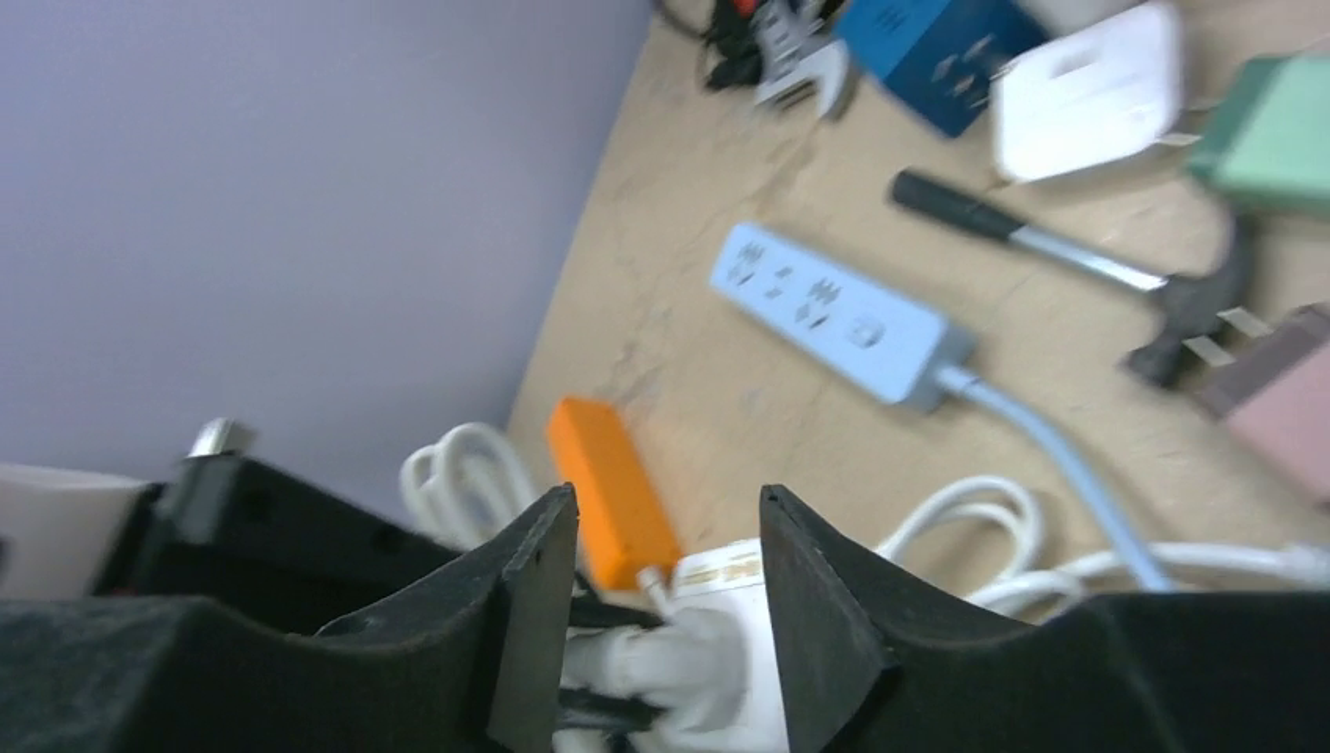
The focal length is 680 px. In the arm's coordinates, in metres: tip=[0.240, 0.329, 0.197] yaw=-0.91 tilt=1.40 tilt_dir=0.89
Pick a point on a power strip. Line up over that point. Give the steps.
Power strip: at (857, 325)
Where the gripper would land: (1047, 591)
Error right in the image ≈ -0.047 m
Error up in the image ≈ 0.125 m
Image right, in the arm's axes = (cos(yaw), sin(yaw)) = (cos(-0.91), sin(-0.91)) = (0.614, -0.790)
Image up, in the arm's axes = (-sin(yaw), cos(yaw)) = (0.790, 0.614)
Move = error right × image right + error up × image up = -0.047 × (0.614, -0.790) + 0.125 × (0.790, 0.614) = (0.070, 0.114) m
New position = tip + move = (0.240, 0.329) + (0.070, 0.114) = (0.310, 0.443) m
Distance to move = √(0.070² + 0.114²) = 0.134 m
Lined up already (within 0.02 m)? 0.134 ≥ 0.02, so no
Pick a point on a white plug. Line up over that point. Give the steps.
White plug: at (1087, 93)
Where the gripper would land: (1047, 591)
Error right in the image ≈ 0.070 m
Error up in the image ≈ 0.171 m
Image right, in the arm's axes = (cos(yaw), sin(yaw)) = (cos(-0.91), sin(-0.91)) = (0.614, -0.790)
Image up, in the arm's axes = (-sin(yaw), cos(yaw)) = (0.790, 0.614)
Move = error right × image right + error up × image up = 0.070 × (0.614, -0.790) + 0.171 × (0.790, 0.614) = (0.178, 0.050) m
New position = tip + move = (0.240, 0.329) + (0.178, 0.050) = (0.418, 0.379) m
Distance to move = √(0.178² + 0.050²) = 0.185 m
Lined up already (within 0.02 m)? 0.185 ≥ 0.02, so no
